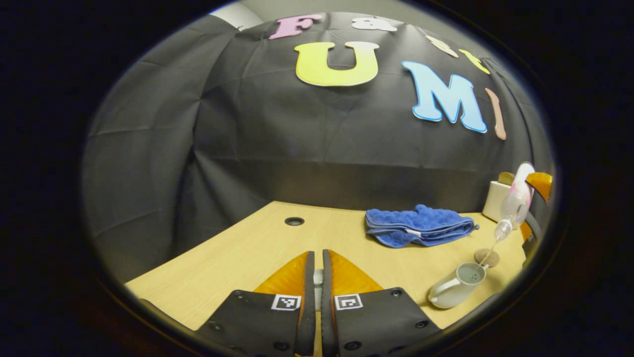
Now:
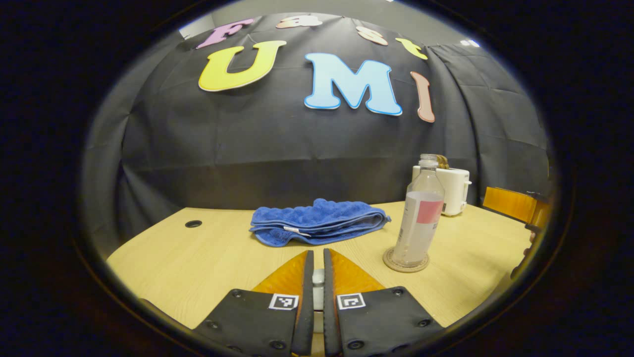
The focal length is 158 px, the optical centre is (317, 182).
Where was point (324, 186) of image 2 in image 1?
[425, 193]
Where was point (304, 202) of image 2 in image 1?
[405, 206]
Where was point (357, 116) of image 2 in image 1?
[454, 130]
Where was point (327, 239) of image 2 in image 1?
[434, 242]
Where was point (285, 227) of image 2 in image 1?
[407, 230]
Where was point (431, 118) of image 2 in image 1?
[504, 136]
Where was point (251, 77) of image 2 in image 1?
[361, 77]
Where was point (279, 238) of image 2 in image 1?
[399, 240]
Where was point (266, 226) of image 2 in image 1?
[389, 228]
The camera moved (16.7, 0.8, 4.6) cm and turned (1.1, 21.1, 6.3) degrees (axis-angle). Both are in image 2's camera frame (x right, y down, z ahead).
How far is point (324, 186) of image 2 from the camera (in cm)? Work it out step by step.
Match in image 1: (425, 193)
Lens distortion: too large to triangulate
Depth by eye ~ 52.8 cm
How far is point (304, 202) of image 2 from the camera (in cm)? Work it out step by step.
Match in image 1: (405, 206)
Lens distortion: too large to triangulate
Depth by eye ~ 53.2 cm
